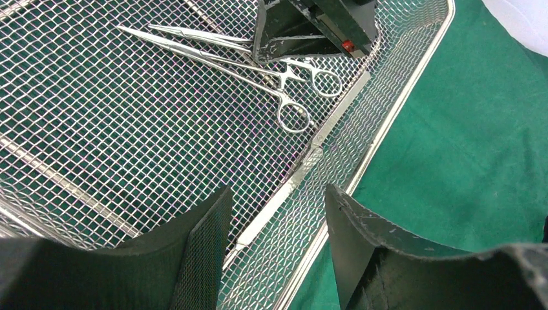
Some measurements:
Prompt: Range to the surface at (1, 113)? Answer in centimeters.
Response: 16.5 cm.

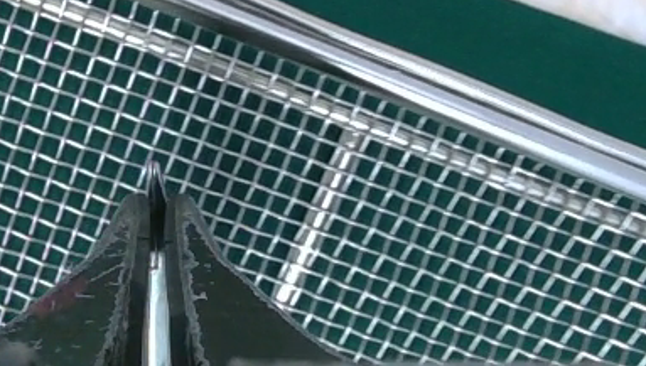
Prompt: Range to the surface at (120, 225)? Answer in centimeters.
Response: 11.7 cm.

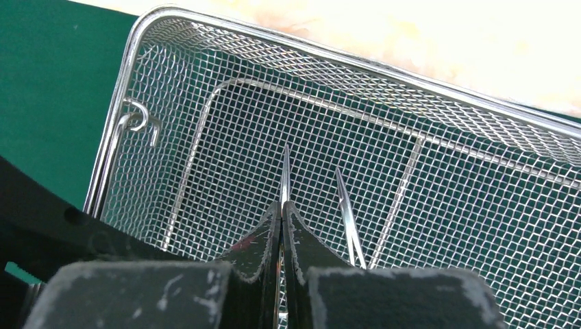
Prompt: Range to the surface at (377, 216)? Answer in centimeters.
Response: 21.2 cm.

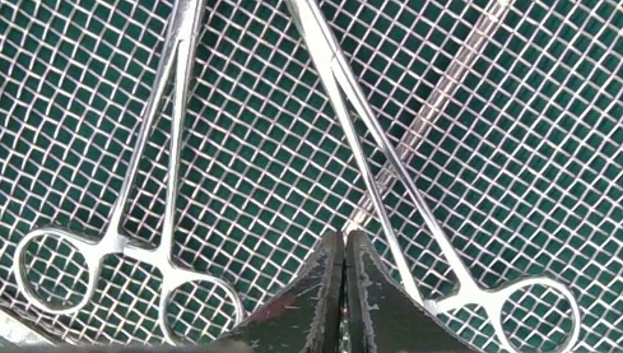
Prompt: Range to the surface at (114, 60)? Answer in centimeters.
Response: 17.0 cm.

